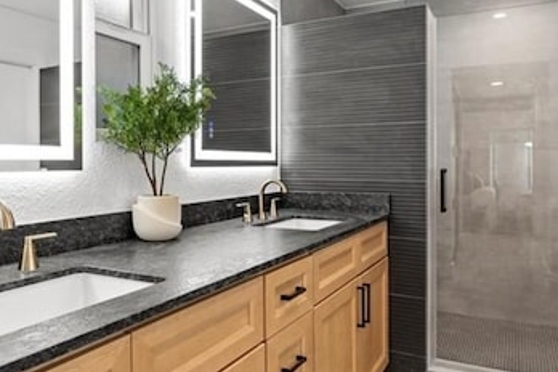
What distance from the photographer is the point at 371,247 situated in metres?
2.20

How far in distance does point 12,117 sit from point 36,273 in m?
0.48

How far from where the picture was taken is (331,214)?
97.0 inches

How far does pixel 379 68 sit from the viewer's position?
2.43m

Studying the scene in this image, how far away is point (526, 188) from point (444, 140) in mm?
586

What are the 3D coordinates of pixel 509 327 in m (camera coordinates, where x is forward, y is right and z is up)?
(2.90, 1.45, -0.89)

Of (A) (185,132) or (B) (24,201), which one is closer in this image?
(B) (24,201)

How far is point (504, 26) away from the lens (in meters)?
2.89

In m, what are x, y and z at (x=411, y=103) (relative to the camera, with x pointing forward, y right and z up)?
(2.34, 0.69, 0.43)

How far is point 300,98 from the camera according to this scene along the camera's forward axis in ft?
8.77

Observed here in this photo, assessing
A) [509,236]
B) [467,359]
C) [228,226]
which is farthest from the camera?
[509,236]

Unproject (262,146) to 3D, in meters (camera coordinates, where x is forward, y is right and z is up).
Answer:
(2.58, -0.09, 0.22)

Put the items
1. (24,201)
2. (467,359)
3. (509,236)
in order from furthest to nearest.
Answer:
(509,236) > (467,359) > (24,201)

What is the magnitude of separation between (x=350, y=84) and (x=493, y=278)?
5.24 feet

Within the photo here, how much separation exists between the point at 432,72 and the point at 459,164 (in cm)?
84

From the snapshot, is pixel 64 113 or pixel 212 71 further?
pixel 212 71

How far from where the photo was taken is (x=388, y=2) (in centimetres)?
354

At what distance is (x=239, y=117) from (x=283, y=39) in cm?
64

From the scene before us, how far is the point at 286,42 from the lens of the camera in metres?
2.71

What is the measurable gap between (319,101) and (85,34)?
53.7 inches

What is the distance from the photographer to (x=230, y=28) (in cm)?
232

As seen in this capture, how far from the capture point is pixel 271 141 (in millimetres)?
2675

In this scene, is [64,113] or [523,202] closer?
[64,113]
